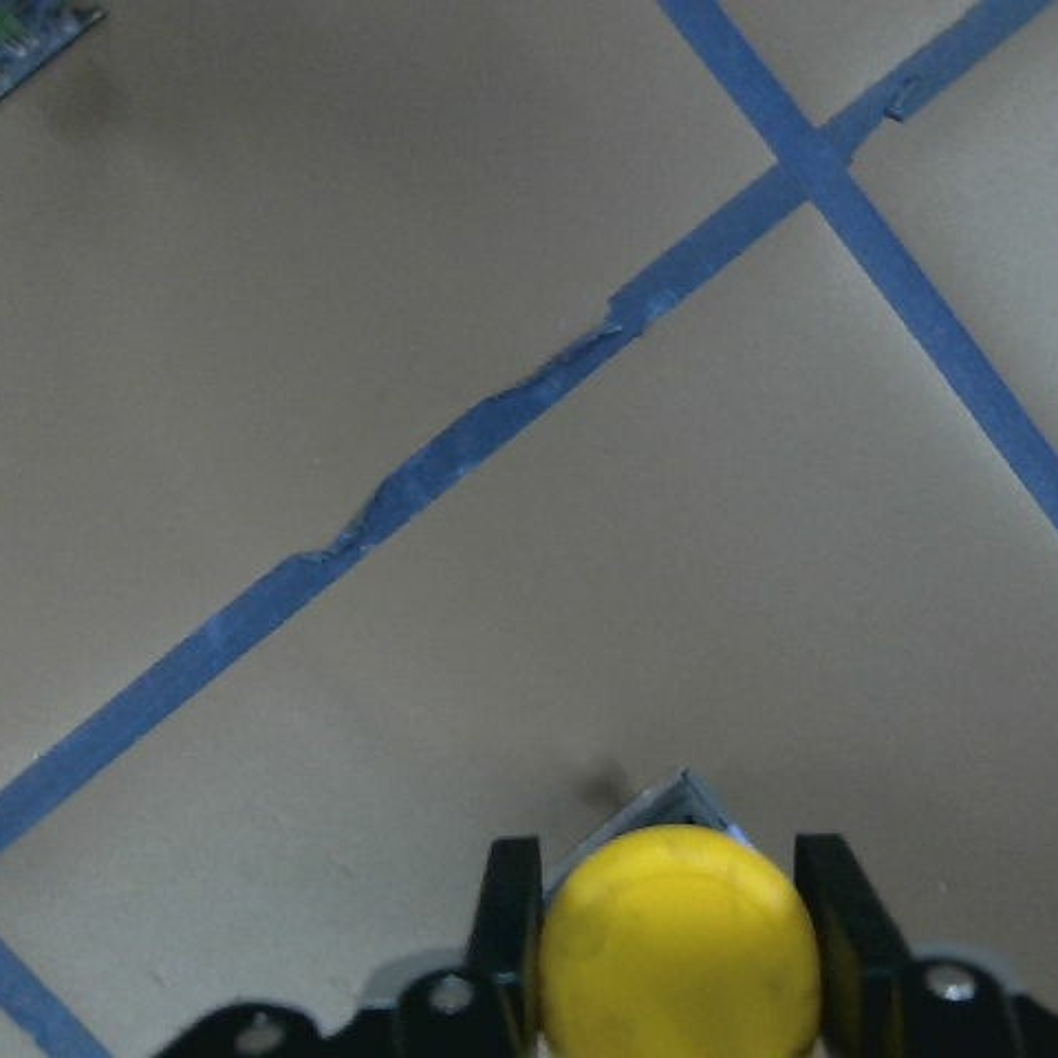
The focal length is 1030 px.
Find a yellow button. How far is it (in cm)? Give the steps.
Pixel: (675, 970)
Edges: (541, 941), (816, 941)
Span in pixels = 816 − 541 = 275 px
True span ≈ 3.7 cm
Depth = focal length × true span / span in pixels = 1030 × 3.7 / 275 = 13.9 cm
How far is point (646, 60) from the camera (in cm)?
20.8
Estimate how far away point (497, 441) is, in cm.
21.2
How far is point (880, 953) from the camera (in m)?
0.121
